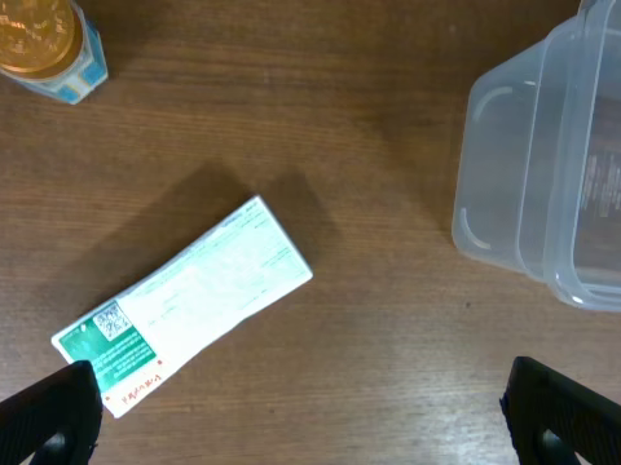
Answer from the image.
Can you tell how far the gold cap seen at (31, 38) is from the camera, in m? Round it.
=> about 0.16 m
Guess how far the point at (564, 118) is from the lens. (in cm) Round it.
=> about 18 cm
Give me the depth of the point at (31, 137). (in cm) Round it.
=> about 21 cm
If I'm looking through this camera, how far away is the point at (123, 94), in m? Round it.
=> about 0.22 m
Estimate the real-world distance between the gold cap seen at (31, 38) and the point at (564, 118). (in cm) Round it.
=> about 22 cm
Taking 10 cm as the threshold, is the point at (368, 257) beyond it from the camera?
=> yes
